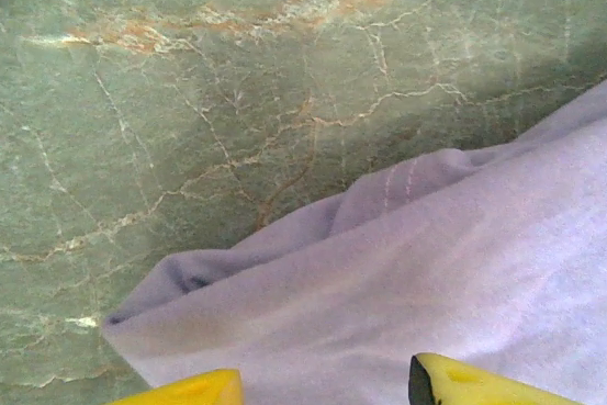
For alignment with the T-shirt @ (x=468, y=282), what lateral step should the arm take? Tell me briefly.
0.04 meters right or so.
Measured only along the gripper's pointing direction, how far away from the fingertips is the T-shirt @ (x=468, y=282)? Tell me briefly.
0.03 meters more.
